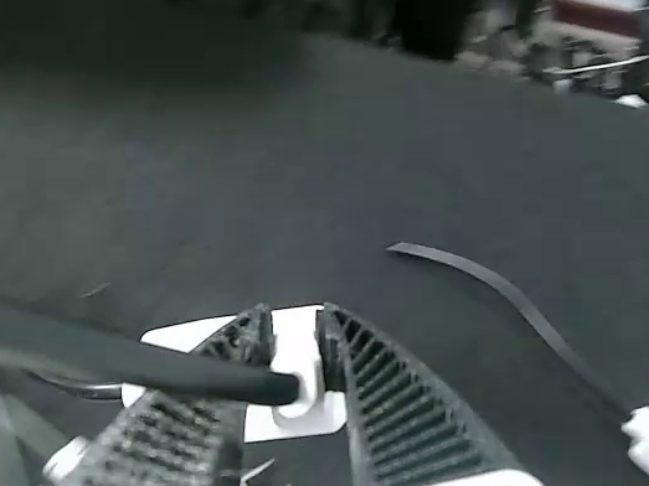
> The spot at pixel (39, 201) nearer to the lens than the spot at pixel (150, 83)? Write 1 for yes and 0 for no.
1
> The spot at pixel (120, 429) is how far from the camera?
About 4in.
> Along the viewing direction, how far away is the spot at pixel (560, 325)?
About 10in.
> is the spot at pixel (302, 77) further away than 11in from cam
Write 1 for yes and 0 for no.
1
